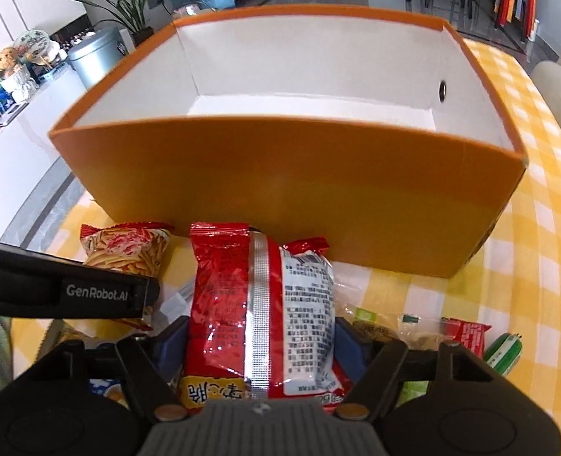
the depth at pixel <111, 98>? No need to be exact. Tell me briefly.
Answer:
Looks like 23 cm.
the depth at pixel <205, 237>? No need to be exact. Tell me briefly.
Answer:
Looks like 15 cm.
the depth at pixel <370, 269>? No need to be exact. Tell me briefly.
Answer:
Looks like 21 cm.
the depth at pixel <473, 328>? No need to be exact. Tell me briefly.
Answer:
Looks like 15 cm.
the depth at pixel <468, 195>? No need to be exact. Tell me briefly.
Answer:
Looks like 13 cm.
the depth at pixel <280, 206>? No need to be exact. Tell me briefly.
Answer:
Looks like 18 cm.
Depth estimate for pixel <245, 319>, please. No need to be exact. Tell me briefly.
Answer:
Approximately 12 cm.
Q: distance between pixel <245, 319> and pixel <205, 237>? No need to be exact. Tell me briefly.
Answer:
Straight line: 5 cm.
